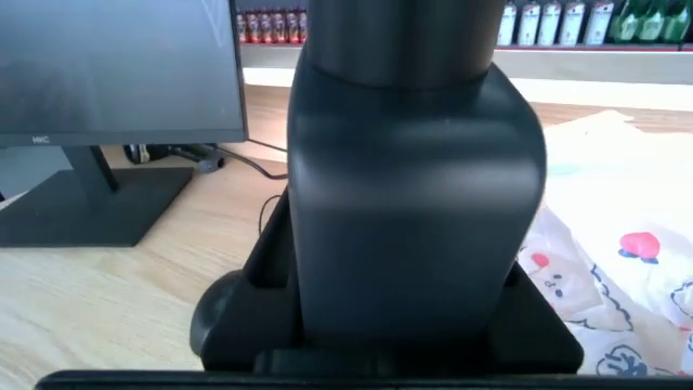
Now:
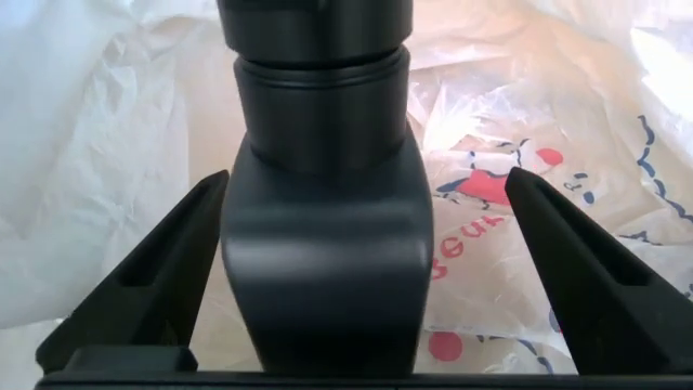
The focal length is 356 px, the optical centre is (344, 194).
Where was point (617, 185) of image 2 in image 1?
[583, 309]
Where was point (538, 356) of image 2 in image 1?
out of view
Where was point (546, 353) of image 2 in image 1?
out of view
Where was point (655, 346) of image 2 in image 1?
on the gripper
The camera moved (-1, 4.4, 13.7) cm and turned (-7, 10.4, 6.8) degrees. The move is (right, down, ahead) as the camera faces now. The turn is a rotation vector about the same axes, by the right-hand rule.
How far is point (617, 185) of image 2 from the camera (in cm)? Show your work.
Match in image 1: (583, 309)
Lens distortion: small
With the camera's turn undone = (583, 309) rotated by (7, -10.4, -6.8) degrees = (502, 232)
Disparity in x = 502 - 617 = -115 px
Pixels from centre = 502 - 344 = 158 px
Depth = (focal length · move right - pixels from centre · move ahead) / disparity = (356 · (-1) - 158 · 13.7) / (-115) = (-356 - 2164.6) / (-115) = -2520.6 / (-115) = 21.9 cm
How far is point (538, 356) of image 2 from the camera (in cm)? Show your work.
Match in image 1: out of view, so can't triangulate
Depth by eye ≈ 14.5 cm
